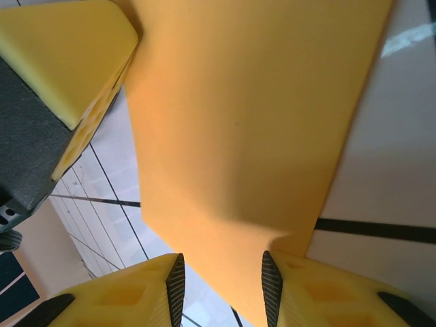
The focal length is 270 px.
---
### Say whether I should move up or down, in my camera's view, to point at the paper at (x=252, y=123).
Up.

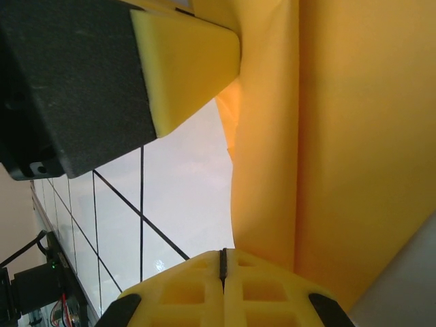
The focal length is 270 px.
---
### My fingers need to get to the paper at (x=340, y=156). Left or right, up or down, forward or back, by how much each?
33 mm to the right, 40 mm up, 2 mm forward.

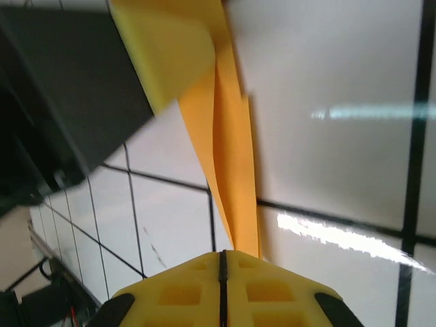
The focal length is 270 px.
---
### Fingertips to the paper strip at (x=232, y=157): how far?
Around 62 mm.

